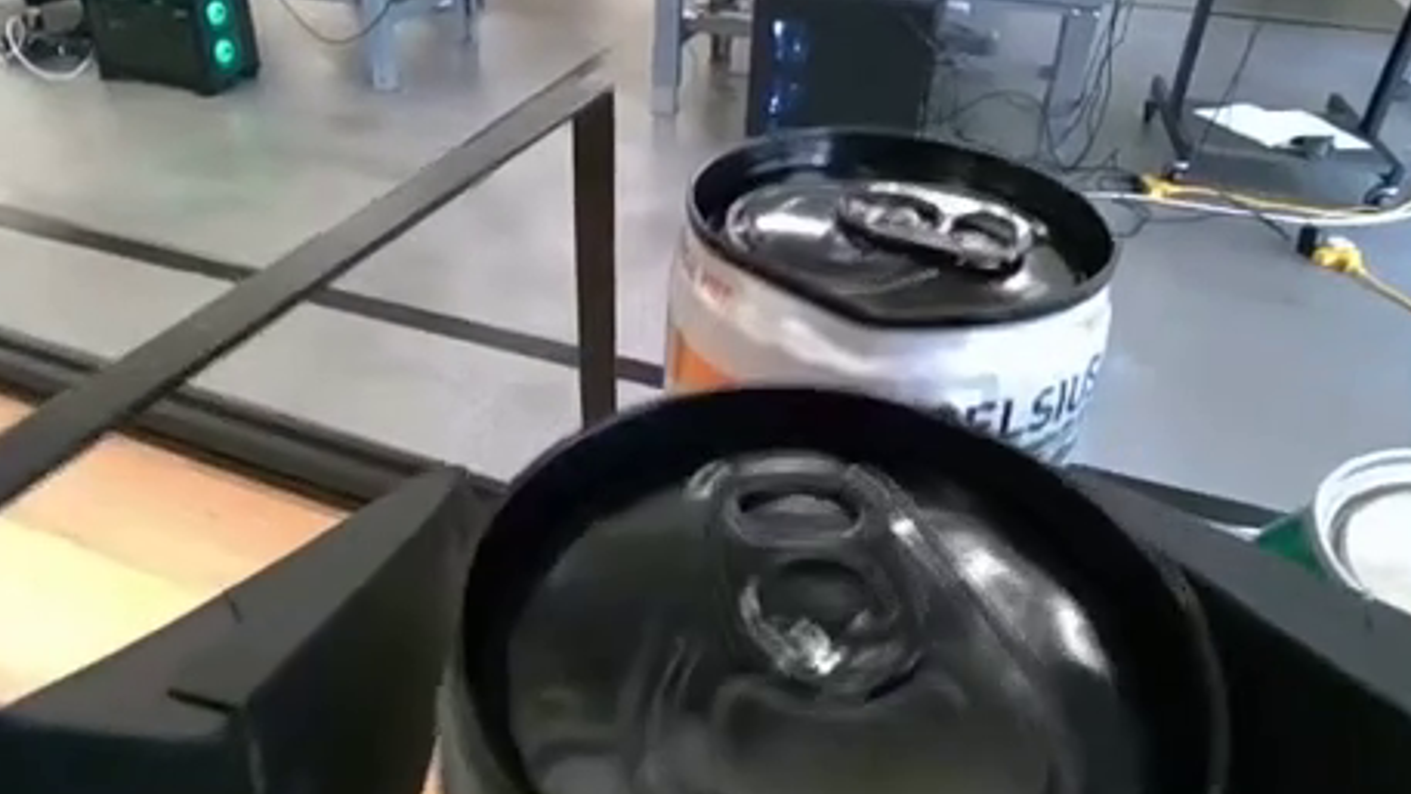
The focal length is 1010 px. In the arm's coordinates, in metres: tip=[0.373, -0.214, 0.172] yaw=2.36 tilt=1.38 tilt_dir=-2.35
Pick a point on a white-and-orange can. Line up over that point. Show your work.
White-and-orange can: pixel (896, 304)
Where the gripper would land: (769, 526)
Error right in the image ≈ 0.015 m
Error up in the image ≈ 0.019 m
Image right, in the arm's axes = (cos(yaw), sin(yaw)) = (cos(2.36), sin(2.36)) = (-0.710, 0.704)
Image up, in the arm's axes = (-sin(yaw), cos(yaw)) = (-0.704, -0.710)
Move = error right * image right + error up * image up = 0.015 * (-0.710, 0.704) + 0.019 * (-0.704, -0.710) = (-0.024, -0.003) m
Target = tip + move = (0.373, -0.214) + (-0.024, -0.003) = (0.349, -0.217) m
Distance to move = sqrt((-0.024)^2 + (-0.003)^2) = 0.024 m
Lined up before moving (within 0.02 m)? 0.024 >= 0.02, so no
